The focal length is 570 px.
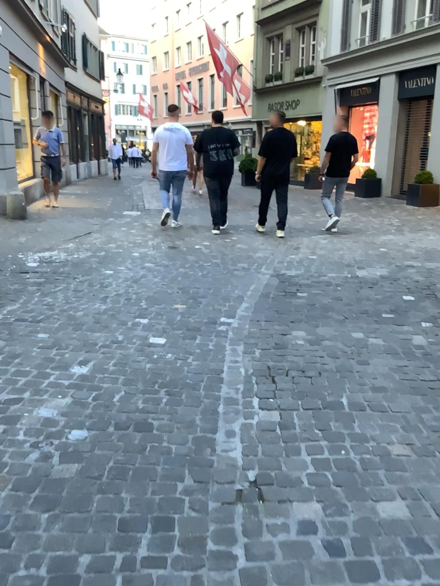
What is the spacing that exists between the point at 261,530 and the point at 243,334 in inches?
81.9

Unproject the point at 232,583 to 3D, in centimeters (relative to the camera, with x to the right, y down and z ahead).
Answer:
(4, 86, 167)

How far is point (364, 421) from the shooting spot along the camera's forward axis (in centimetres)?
266

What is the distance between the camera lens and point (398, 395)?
2.94m

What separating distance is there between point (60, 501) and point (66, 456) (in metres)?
0.30

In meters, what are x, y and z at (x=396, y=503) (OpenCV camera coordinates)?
(0.63, 0.76, 2.03)

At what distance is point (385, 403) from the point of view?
2.85 m

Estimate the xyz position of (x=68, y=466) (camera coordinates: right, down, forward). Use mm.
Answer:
(-593, 682, 2221)

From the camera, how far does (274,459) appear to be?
2.35 metres

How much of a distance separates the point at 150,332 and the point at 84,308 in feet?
2.44

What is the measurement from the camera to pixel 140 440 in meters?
2.46

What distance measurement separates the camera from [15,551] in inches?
69.1

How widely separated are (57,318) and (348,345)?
2.05 meters

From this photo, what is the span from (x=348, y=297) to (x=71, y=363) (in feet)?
8.17

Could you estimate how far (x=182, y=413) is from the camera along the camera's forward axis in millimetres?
2739

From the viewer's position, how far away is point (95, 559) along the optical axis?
1.75 meters

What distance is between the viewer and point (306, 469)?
2265 mm
